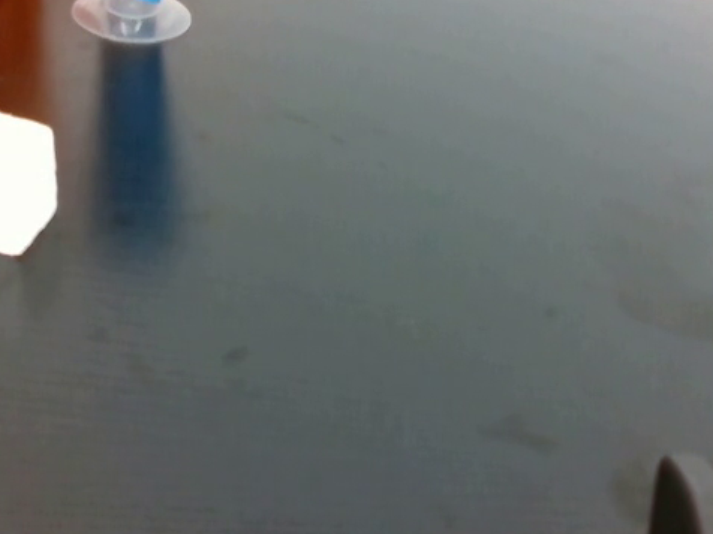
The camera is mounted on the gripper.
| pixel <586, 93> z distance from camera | 44.2 cm |
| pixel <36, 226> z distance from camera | 29.2 cm |
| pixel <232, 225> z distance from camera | 31.4 cm |
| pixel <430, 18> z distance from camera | 48.5 cm |
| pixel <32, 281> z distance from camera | 27.7 cm |
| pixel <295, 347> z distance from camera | 27.2 cm |
